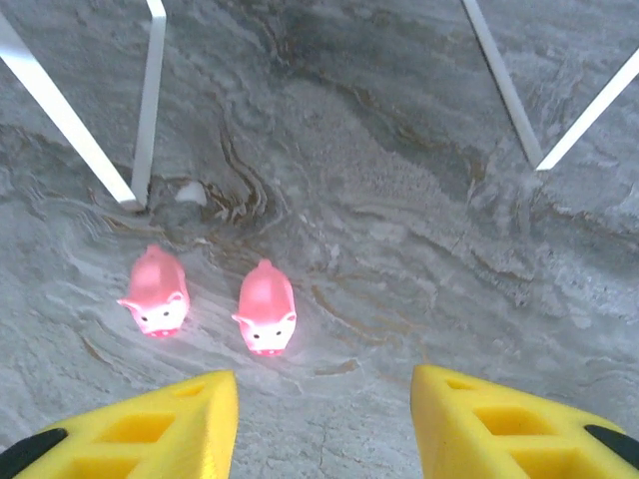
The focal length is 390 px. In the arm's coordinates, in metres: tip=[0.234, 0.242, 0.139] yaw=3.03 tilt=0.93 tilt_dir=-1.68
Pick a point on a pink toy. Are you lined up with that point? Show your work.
Pink toy: pixel (158, 301)
Going straight down, the gripper lands at: (328, 419)
Offset right in the picture: about -0.088 m
Offset up in the picture: about 0.057 m
Picture right, in the arm's axes = (cos(yaw), sin(yaw)) = (cos(3.03), sin(3.03)) = (-0.994, 0.111)
Picture up, in the arm's axes = (-sin(yaw), cos(yaw)) = (-0.111, -0.994)
Move = offset right * picture right + offset up * picture up = -0.088 * (-0.994, 0.111) + 0.057 * (-0.111, -0.994) = (0.081, -0.066) m
Target = tip + move = (0.234, 0.242) + (0.081, -0.066) = (0.315, 0.176) m
Length of the move = sqrt(0.081^2 + (-0.066)^2) = 0.104 m
Lined up (within 0.02 m)? 0.104 >= 0.02, so no
